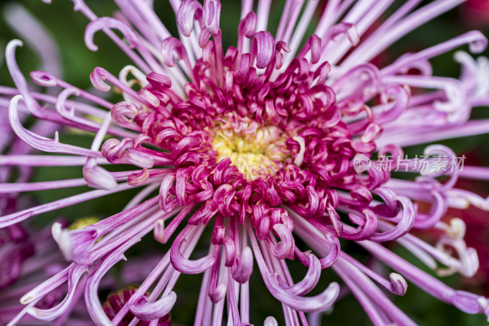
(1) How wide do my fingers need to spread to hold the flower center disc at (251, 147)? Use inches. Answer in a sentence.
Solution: The real width of the flower center disc at (251, 147) is roughly 0.6 in.
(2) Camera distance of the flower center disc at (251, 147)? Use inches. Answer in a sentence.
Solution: Measured from the camera, the flower center disc at (251, 147) is 7.8 in away.
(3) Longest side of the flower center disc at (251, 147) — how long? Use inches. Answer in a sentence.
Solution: The estimate for the length of the flower center disc at (251, 147) is 0.9 in.
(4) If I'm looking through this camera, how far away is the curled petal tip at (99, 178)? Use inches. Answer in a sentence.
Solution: The curled petal tip at (99, 178) has a depth from the camera of 6.3 in.
